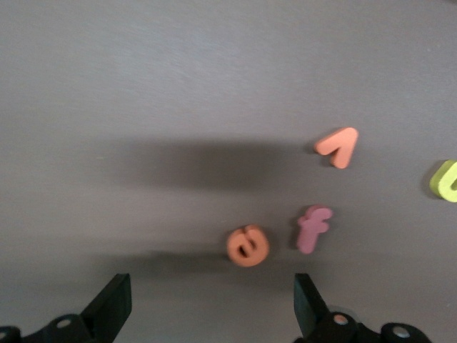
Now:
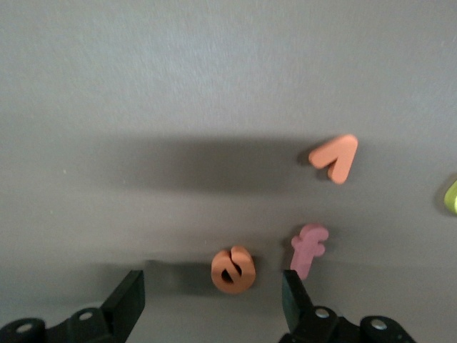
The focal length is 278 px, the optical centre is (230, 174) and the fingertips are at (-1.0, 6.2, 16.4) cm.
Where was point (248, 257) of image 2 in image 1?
[260, 234]
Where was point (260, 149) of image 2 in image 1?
[271, 140]
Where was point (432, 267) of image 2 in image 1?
[420, 245]
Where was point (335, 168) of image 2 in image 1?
[338, 156]
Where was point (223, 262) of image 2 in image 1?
[238, 239]
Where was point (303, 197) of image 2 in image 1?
[309, 181]
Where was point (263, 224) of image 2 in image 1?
[274, 205]
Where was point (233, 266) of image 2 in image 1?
[248, 242]
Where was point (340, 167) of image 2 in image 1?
[341, 155]
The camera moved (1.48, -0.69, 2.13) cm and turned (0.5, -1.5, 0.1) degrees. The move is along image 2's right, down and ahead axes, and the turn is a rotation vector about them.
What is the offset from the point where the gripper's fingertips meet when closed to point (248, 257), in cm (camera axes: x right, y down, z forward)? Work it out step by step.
Match in image 1: (260, 234)
Lens distortion: small
Corrected for the turn = (260, 234) rotated by (-0.5, 1.5, -0.1) degrees = (268, 237)
Shift in x = 268 − 248 = 20 px
Pixels from centre = 268 − 230 = 38 px
Depth = (focal length × move right − pixels from centre × move ahead) ÷ shift = (278 × 1.48 − 38 × 2.13) ÷ 20 = (411.44 − 80.94) ÷ 20 = 330.5 ÷ 20 = 16.5 cm
Right of the camera = (x − centre x) × depth ÷ focal length = (248 − 230) × 16.5 ÷ 278 = 1.1 cm
Down from the camera = (y − centre y) × depth ÷ focal length = (257 − 174) × 16.5 ÷ 278 = 4.9 cm
From the fingertips = (right, down, depth) − fingertips = (1.1, 4.9, 16.5) − (-1.0, 6.2, 16.4) = (2.1, -1.3, 0.1) cm
Would closing now pinch that exact spot? maybe
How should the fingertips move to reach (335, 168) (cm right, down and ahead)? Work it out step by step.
Match in image 1: (338, 156)
Lens distortion: small
Corrected for the turn = (338, 156) rotated by (-0.5, 1.5, -0.1) degrees = (346, 158)
Shift in x = 346 − 335 = 11 px
Pixels from centre = 346 − 230 = 116 px
Depth = (focal length × move right − pixels from centre × move ahead) ÷ shift = (278 × 1.48 − 116 × 2.13) ÷ 11 = (411.44 − 247.08) ÷ 11 = 164.36 ÷ 11 = 14.9 cm
Right of the camera = (x − centre x) × depth ÷ focal length = (335 − 230) × 14.9 ÷ 278 = 5.6 cm
Down from the camera = (y − centre y) × depth ÷ focal length = (168 − 174) × 14.9 ÷ 278 = -0.3 cm
From the fingertips = (right, down, depth) − fingertips = (5.6, -0.3, 14.9) − (-1.0, 6.2, 16.4) = (6.6, -6.5, -1.5) cm
Would closing now pinch that exact spot? no
